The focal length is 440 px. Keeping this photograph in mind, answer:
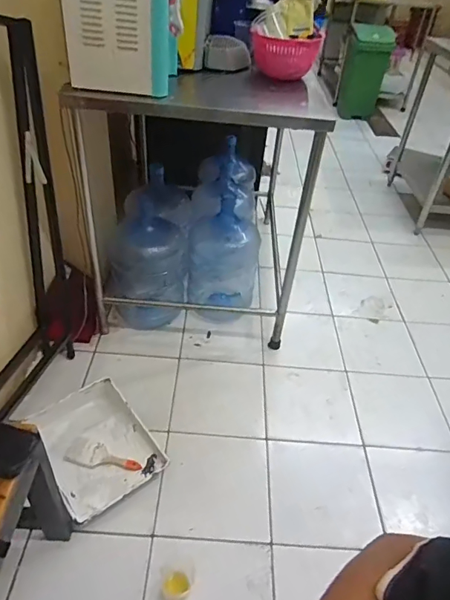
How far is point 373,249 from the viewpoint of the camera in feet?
8.180

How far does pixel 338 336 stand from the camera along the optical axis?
6.050 feet

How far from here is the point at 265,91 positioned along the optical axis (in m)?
1.594

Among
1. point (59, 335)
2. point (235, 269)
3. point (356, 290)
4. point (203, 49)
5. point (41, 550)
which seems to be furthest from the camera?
point (356, 290)

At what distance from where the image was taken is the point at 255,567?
3.564 feet

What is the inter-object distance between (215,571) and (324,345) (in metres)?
0.945

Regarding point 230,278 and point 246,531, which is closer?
point 246,531

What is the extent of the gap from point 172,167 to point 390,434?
5.303 feet

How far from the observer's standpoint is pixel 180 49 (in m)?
1.357

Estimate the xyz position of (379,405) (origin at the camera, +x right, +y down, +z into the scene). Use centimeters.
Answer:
(54.9, 37.7, 155.9)

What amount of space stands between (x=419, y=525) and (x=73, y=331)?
4.239 feet

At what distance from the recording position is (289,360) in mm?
1717

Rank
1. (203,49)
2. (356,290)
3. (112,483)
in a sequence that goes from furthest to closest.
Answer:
1. (356,290)
2. (203,49)
3. (112,483)

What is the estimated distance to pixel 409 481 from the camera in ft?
4.394

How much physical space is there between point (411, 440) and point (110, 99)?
141.0 cm

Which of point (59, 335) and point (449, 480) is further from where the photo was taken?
point (59, 335)

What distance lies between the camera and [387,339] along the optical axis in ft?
6.088

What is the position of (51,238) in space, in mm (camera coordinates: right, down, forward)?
(-559, -198, 1411)

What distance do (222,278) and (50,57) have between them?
956 mm

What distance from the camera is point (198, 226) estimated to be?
1674 mm

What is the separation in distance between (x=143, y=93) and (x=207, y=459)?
1.046 meters

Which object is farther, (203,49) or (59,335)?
(59,335)

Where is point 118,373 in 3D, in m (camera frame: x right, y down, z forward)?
(-0.387, 0.266, 1.589)
